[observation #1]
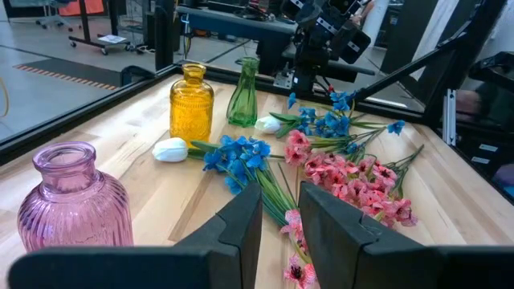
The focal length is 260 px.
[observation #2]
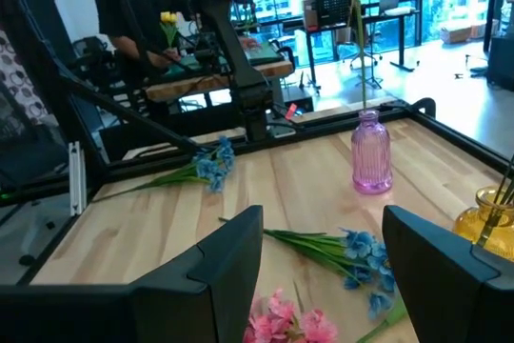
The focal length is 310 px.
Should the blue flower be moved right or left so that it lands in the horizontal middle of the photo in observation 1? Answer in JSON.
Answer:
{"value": "left"}
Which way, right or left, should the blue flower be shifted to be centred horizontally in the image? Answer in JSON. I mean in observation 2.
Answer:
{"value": "left"}
